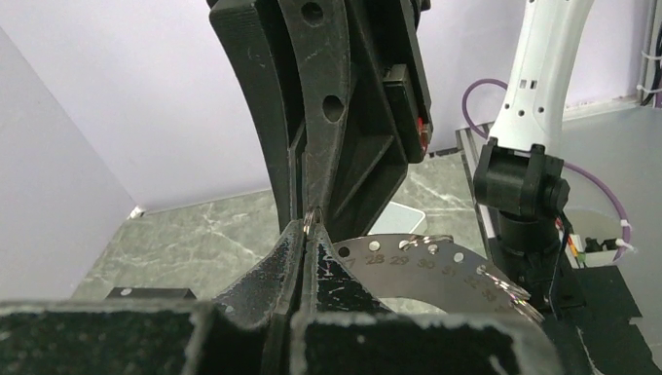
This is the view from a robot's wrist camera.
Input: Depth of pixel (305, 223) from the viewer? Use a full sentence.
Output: Pixel (305, 223) is at a depth of 14.3 cm.
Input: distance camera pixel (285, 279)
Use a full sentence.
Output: Measured from the camera, pixel (285, 279) is 9.3 cm away.
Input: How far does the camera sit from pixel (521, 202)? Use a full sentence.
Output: In this image, the depth of pixel (521, 202) is roughly 42.3 cm.
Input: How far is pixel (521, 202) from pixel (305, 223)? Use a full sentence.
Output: From pixel (521, 202) to pixel (305, 223) it is 34.4 cm.
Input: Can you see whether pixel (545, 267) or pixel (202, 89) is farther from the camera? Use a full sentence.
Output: Seen from the camera, of pixel (545, 267) and pixel (202, 89) the further one is pixel (202, 89).
